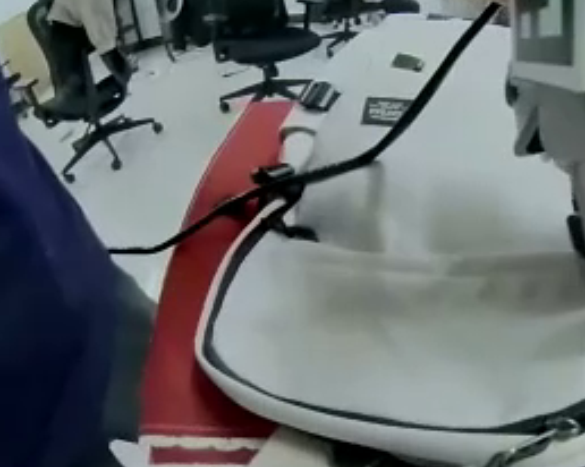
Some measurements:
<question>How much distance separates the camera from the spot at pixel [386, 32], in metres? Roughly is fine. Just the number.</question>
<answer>0.37</answer>
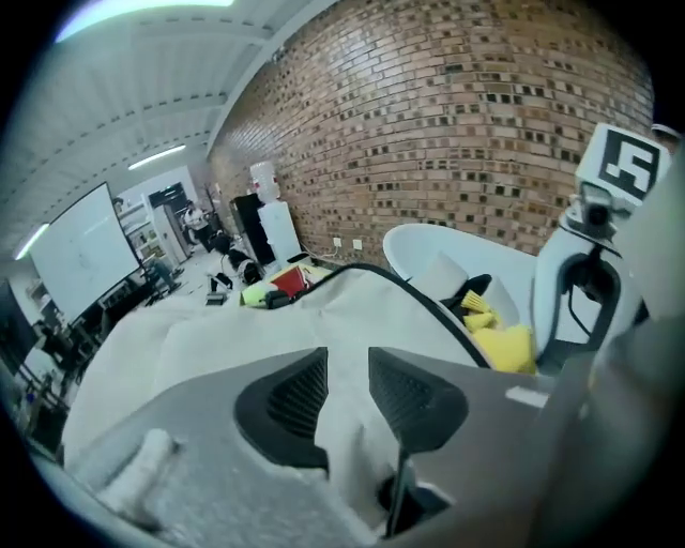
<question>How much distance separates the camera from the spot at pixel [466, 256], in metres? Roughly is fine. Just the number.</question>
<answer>0.76</answer>
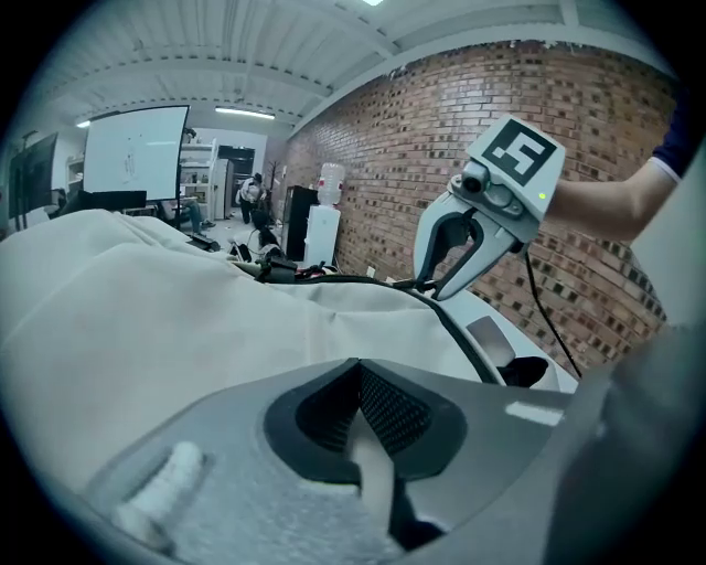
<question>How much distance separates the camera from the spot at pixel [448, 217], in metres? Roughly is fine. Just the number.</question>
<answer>0.16</answer>
